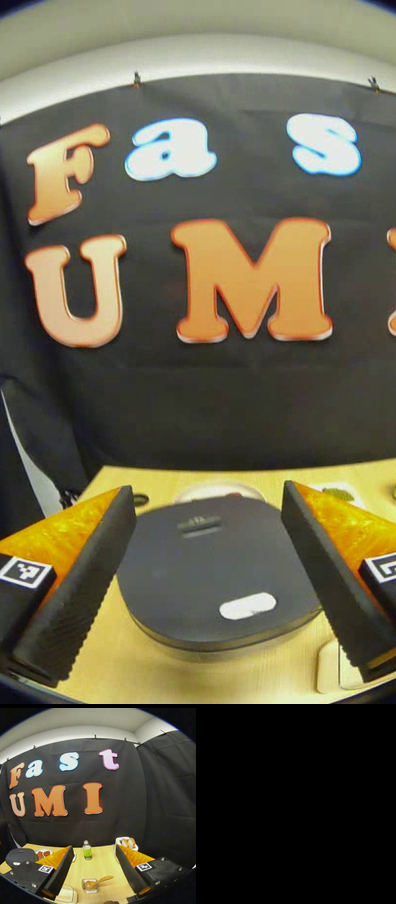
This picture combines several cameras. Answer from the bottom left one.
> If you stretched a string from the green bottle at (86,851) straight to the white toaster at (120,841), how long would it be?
Roughly 0.247 metres.
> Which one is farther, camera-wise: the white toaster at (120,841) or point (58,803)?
Point (58,803).
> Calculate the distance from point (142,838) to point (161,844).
Roughly 0.277 metres.
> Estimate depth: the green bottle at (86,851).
Roughly 0.519 metres.
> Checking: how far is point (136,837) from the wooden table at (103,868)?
Roughly 0.569 metres.
